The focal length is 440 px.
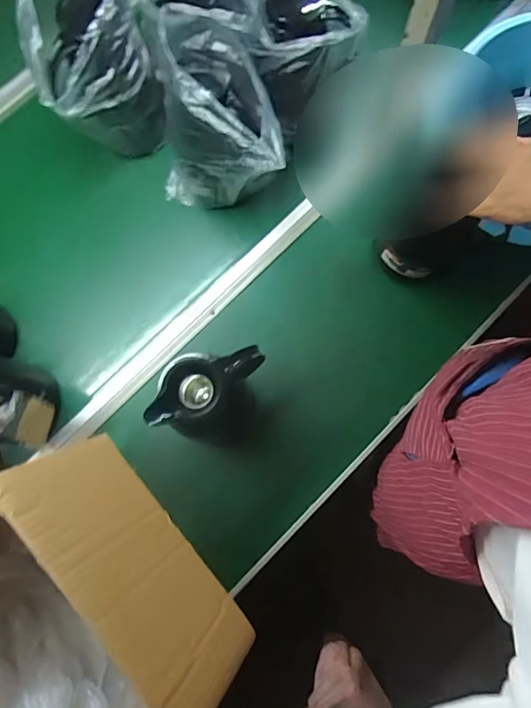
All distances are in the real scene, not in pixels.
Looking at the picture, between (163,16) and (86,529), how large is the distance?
1.942 feet

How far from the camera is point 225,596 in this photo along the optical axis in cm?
47.7

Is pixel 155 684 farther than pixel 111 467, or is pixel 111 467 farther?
pixel 111 467

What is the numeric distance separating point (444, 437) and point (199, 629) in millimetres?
329

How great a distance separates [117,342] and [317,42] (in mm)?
712

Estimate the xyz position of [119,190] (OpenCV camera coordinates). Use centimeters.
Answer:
(-27.4, -30.6, 85.1)

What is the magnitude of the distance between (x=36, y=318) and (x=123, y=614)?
2.357 ft

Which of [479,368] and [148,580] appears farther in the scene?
[479,368]

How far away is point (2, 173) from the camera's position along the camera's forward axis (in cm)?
78.0

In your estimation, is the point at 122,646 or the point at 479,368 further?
the point at 479,368

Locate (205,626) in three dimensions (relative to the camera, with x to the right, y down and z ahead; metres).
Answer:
(-0.061, 0.280, 0.437)

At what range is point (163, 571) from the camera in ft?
1.486

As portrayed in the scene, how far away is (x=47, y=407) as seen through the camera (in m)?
0.582

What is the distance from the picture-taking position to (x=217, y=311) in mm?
734

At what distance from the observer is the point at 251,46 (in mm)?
602

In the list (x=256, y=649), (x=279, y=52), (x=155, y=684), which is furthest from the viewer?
(x=256, y=649)

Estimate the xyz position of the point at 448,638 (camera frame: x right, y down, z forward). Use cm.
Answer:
(45.7, 71.2, 105.1)

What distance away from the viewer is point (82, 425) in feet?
2.318

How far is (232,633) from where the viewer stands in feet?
1.481

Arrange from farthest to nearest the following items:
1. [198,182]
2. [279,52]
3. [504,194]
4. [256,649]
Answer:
[256,649], [198,182], [279,52], [504,194]

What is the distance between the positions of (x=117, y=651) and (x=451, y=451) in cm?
37.3

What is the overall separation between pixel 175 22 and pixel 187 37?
2.1cm

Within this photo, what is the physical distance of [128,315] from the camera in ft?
3.356
